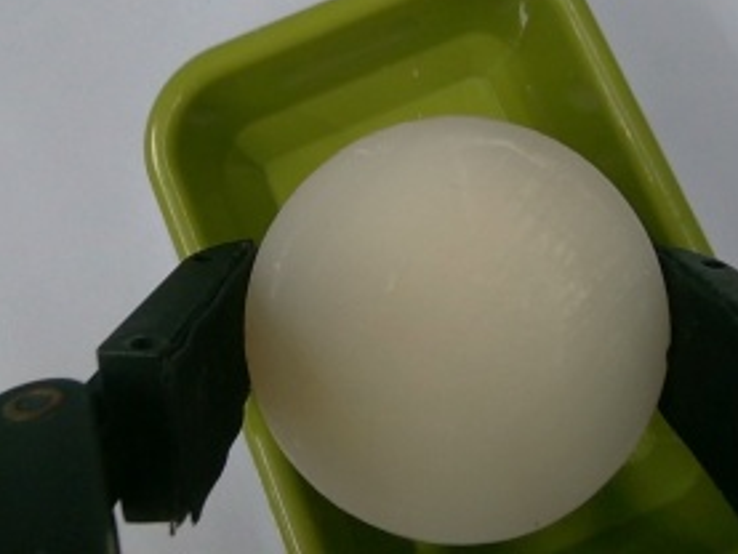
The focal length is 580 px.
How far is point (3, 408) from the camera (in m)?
0.064
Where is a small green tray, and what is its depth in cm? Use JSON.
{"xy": [464, 38], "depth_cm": 13.1}
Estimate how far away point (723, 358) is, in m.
0.074
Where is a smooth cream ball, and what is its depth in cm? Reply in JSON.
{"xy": [459, 320], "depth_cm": 7.0}
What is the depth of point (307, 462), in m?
0.073
